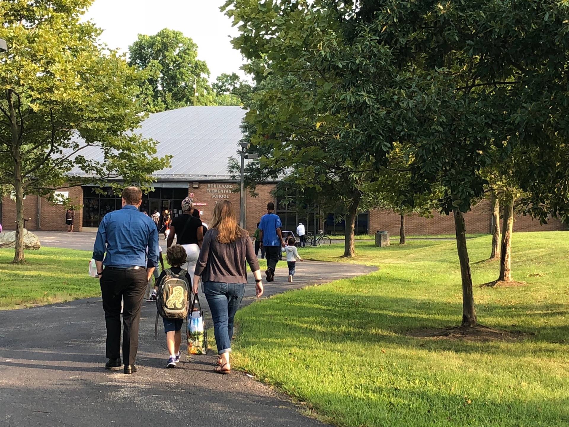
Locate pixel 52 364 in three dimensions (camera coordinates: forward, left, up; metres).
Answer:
(6.40, 2.32, -1.51)

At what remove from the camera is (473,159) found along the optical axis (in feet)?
20.9

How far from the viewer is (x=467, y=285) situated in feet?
30.9

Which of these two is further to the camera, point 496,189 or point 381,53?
point 496,189

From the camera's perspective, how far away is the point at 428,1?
6.63 meters

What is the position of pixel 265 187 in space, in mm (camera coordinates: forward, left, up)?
(45062, 1349, 1830)

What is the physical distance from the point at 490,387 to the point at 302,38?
4.75 meters

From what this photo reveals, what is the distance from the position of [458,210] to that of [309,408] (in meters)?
2.91

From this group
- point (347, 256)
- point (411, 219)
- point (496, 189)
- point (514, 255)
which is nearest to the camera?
point (496, 189)

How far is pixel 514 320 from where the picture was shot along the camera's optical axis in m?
10.5

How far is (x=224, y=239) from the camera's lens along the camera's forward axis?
6.22 meters

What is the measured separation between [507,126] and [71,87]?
1350 cm

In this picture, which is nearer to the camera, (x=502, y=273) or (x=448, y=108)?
(x=448, y=108)

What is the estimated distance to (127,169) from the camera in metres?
19.6

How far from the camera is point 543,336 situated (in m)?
8.95

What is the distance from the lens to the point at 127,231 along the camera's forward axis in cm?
616

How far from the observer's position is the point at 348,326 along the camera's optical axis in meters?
9.34

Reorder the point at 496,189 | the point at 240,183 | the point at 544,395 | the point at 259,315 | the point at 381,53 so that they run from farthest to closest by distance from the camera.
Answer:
the point at 240,183 > the point at 496,189 > the point at 259,315 > the point at 381,53 > the point at 544,395

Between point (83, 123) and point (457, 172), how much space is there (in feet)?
45.1

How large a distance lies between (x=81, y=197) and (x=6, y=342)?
41.8 meters

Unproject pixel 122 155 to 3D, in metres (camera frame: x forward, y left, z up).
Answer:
(19.42, 4.94, 1.75)

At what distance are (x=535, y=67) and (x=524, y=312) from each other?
597 centimetres
